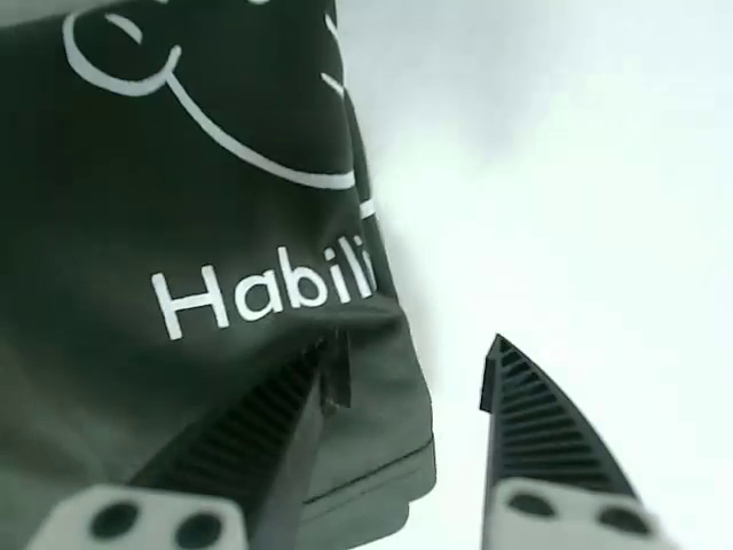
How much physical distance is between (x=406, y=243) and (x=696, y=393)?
14.8cm

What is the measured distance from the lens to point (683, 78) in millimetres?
174

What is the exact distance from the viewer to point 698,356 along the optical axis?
0.214 meters

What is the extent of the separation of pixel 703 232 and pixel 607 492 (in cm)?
15.2

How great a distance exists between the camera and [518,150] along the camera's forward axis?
6.67 inches

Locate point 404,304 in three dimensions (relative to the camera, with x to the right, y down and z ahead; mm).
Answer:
(9, 10, 180)

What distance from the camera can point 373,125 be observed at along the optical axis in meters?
0.158

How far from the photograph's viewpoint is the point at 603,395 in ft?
0.691

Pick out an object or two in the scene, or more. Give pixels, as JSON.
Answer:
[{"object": "black shirt", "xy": [173, 229]}]

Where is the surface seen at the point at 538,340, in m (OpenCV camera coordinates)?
(0.061, 0.025, 0.196)

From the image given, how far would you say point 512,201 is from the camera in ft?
0.574

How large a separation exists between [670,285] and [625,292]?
1.9 centimetres

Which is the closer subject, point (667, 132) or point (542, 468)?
point (542, 468)

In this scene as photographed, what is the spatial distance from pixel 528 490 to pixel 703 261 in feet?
0.536

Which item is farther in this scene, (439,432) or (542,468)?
(439,432)

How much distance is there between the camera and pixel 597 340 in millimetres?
201

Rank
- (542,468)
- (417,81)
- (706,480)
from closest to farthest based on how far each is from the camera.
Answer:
(542,468)
(417,81)
(706,480)

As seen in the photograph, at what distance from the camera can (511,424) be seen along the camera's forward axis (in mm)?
96
